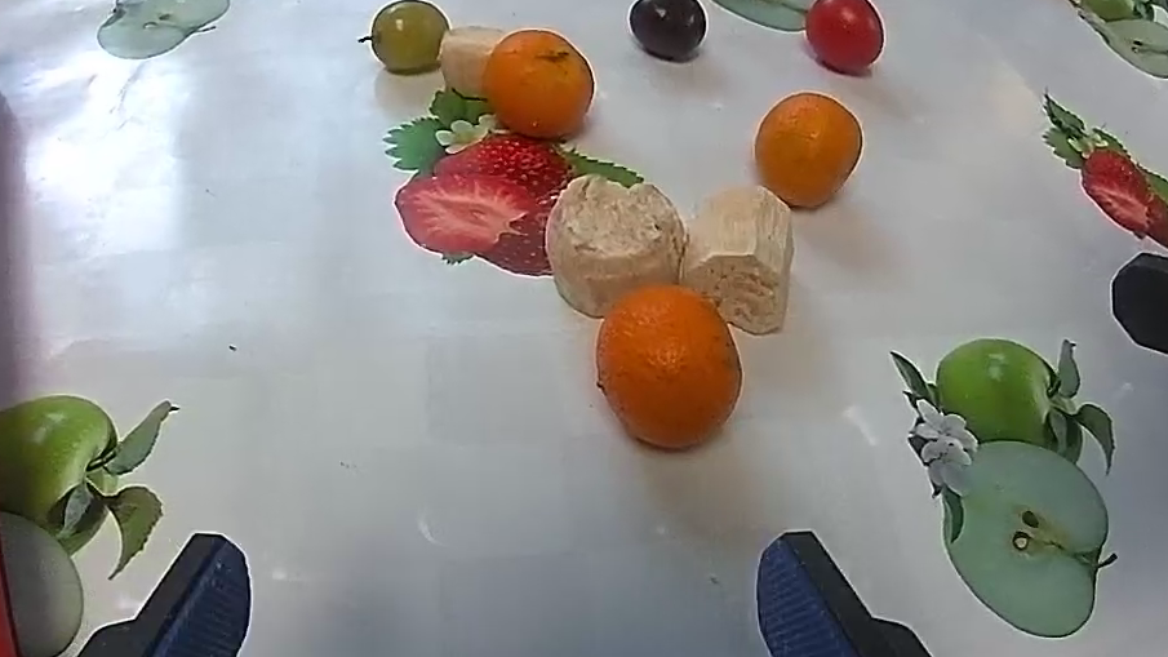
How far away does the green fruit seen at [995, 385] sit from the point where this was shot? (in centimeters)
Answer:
Around 19.9 centimeters
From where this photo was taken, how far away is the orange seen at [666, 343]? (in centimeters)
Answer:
Around 16.6 centimeters
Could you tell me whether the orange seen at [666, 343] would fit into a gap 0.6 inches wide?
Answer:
Nope
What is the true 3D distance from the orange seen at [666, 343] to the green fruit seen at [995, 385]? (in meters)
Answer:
Around 0.115 meters
